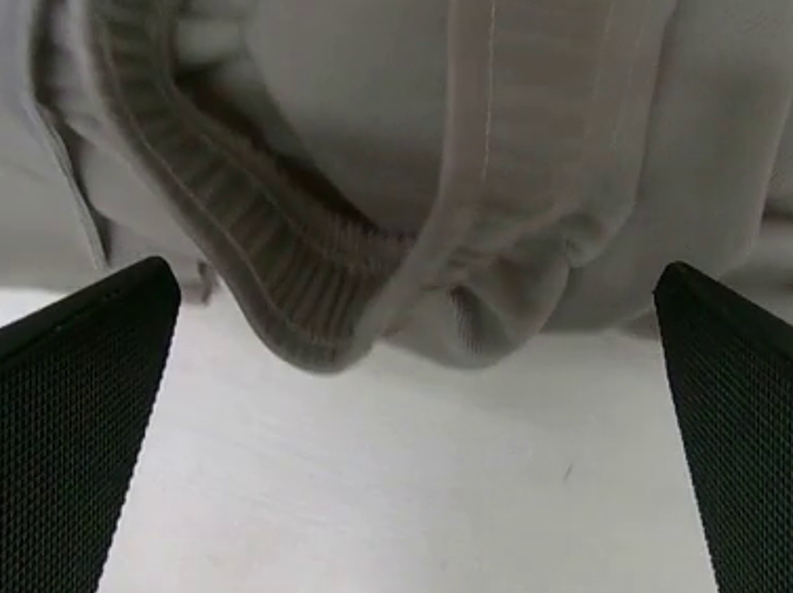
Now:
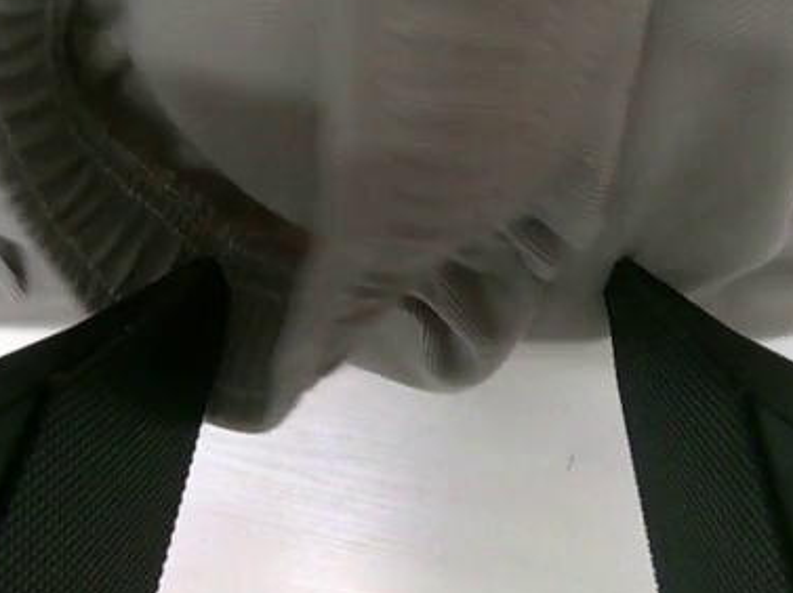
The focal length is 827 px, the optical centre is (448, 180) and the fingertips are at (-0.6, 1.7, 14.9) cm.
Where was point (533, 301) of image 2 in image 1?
[559, 288]
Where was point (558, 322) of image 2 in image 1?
[573, 312]
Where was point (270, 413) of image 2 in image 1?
[343, 357]
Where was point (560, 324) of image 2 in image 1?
[574, 314]
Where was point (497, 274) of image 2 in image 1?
[532, 264]
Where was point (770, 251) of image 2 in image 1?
[740, 257]
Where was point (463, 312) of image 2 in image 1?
[501, 294]
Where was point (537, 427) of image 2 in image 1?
[538, 431]
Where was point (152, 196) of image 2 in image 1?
[261, 176]
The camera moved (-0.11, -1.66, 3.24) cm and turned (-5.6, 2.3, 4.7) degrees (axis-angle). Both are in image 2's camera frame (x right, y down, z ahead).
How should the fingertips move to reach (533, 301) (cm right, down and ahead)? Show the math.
In image 1: (559, 288)
Lens distortion: small
With the camera's turn undone = (559, 288) rotated by (5.6, -2.3, -4.7) degrees = (530, 198)
Parallax in y = 198 - 301 = -103 px
Pixels from centre = 198 - 180 = 18 px
Depth = (focal length * move down - pixels from centre * move ahead) / parallax = (827 * (-1.66) - 18 * 3.24) / (-103) = (-1372.82 - 58.32) / (-103) = -1431.14 / (-103) = 13.9 cm
Right of the camera = (x - centre x) * depth / focal length = (533 - 448) * 13.9 / 827 = 1.4 cm
Down from the camera = (y - centre y) * depth / focal length = (301 - 180) * 13.9 / 827 = 2.0 cm
Offset = (right, down, depth) - fingertips = (1.4, 2.0, 13.9) - (-0.6, 1.7, 14.9) = (2.0, 0.3, -1.0) cm
Between the fingers? maybe
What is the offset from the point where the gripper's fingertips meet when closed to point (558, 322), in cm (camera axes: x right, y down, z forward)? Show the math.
In image 1: (573, 312)
Lens distortion: small
With the camera's turn undone = (573, 312) rotated by (5.6, -2.3, -4.7) degrees = (545, 221)
Parallax in y = 221 - 322 = -101 px
Pixels from centre = 221 - 180 = 41 px
Depth = (focal length * move down - pixels from centre * move ahead) / parallax = (827 * (-1.66) - 41 * 3.24) / (-101) = (-1372.82 - 132.84) / (-101) = -1505.66 / (-101) = 14.9 cm
Right of the camera = (x - centre x) * depth / focal length = (558 - 448) * 14.9 / 827 = 2.0 cm
Down from the camera = (y - centre y) * depth / focal length = (322 - 180) * 14.9 / 827 = 2.6 cm
Offset = (right, down, depth) - fingertips = (2.0, 2.6, 14.9) - (-0.6, 1.7, 14.9) = (2.6, 0.9, 0.0) cm
Between the fingers? maybe
